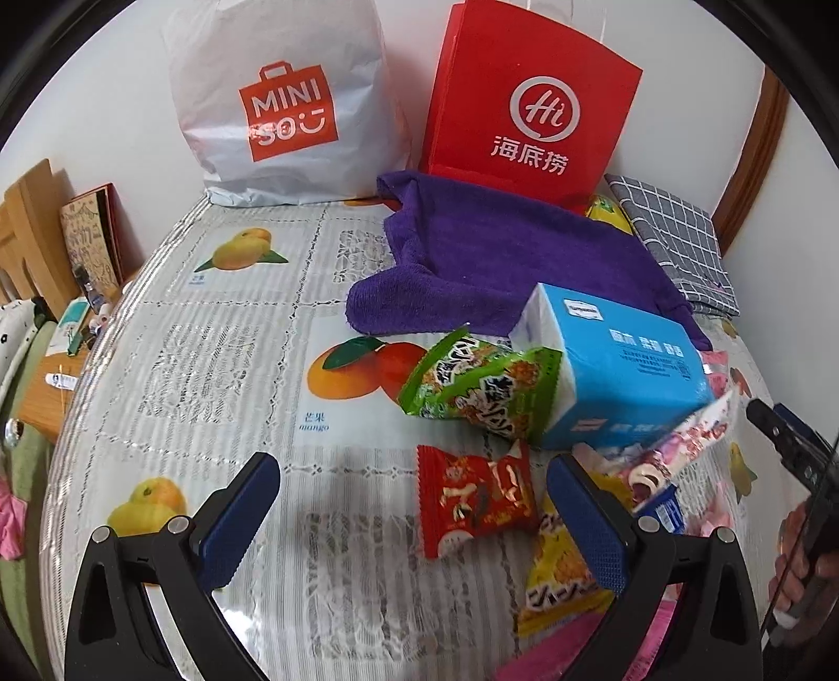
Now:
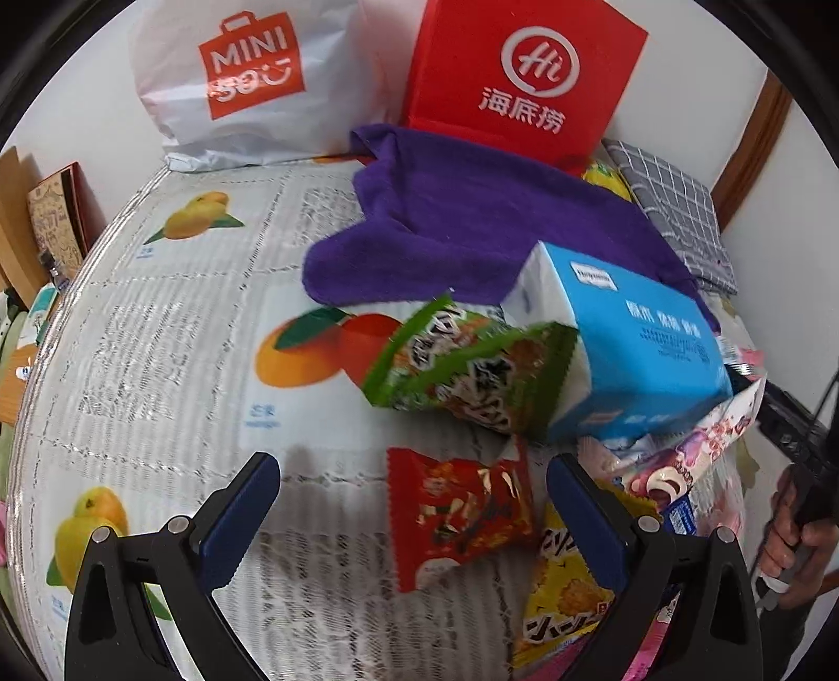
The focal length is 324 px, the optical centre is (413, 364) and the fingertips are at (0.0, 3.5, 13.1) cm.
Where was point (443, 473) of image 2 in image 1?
[461, 464]
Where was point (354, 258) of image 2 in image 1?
[387, 297]
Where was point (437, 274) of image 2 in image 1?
[454, 310]
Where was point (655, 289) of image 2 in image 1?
[641, 317]
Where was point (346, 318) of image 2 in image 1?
[382, 346]
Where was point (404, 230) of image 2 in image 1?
[427, 273]
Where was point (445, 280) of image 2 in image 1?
[461, 315]
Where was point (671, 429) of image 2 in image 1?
[656, 436]
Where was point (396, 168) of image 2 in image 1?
[419, 214]
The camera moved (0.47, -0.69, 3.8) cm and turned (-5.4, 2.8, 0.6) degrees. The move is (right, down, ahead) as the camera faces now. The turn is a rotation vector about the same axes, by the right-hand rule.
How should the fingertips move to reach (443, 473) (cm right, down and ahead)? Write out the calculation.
In image 1: (461, 464)
Lens distortion: small
Without the rotation = (461, 464) rotated by (5.4, -2.8, -0.6) degrees = (445, 431)
Disparity in y = 431 - 473 = -42 px
Pixels from centre = 431 - 364 = 67 px
Depth = (focal length × move down - pixels from centre × move ahead) / disparity = (324 × (-0.69) - 67 × 3.8) / (-42) = (-223.56 - 254.6) / (-42) = -478.16 / (-42) = 11.4 cm
Right of the camera ≈ 1.1 cm
Down from the camera ≈ 4.0 cm
Offset = (right, down, depth) - fingertips = (1.1, 4.0, 11.4) - (0.0, 3.5, 13.1) = (1.1, 0.5, -1.7) cm
Between the fingers? yes
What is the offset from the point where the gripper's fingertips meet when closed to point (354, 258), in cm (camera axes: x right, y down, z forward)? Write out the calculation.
In image 1: (387, 297)
Lens distortion: too large to triangulate
Depth ≈ 15.4 cm
Right of the camera ≈ -3.0 cm
Down from the camera ≈ -5.3 cm
Offset = (right, down, depth) - fingertips = (-3.0, -5.3, 15.4) - (0.0, 3.5, 13.1) = (-3.0, -8.8, 2.3) cm
Between the fingers? no
